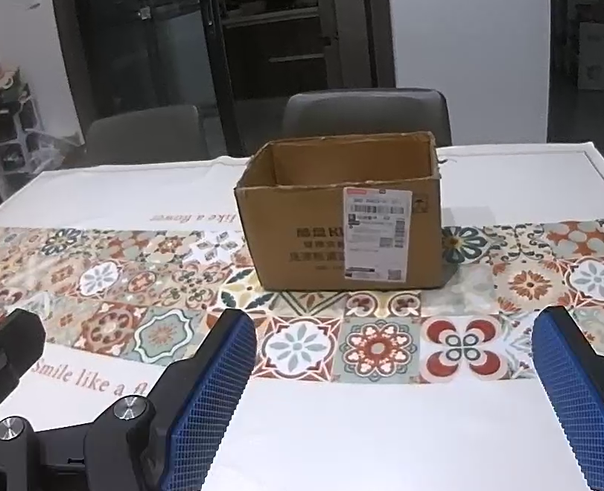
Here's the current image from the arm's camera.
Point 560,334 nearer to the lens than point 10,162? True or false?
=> True.
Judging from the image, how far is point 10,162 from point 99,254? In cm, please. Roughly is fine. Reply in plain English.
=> As the crow flies, point 10,162 to point 99,254 is 184 centimetres.
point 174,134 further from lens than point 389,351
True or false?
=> True.
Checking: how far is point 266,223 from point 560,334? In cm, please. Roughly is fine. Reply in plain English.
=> Point 266,223 and point 560,334 sit about 46 centimetres from each other.
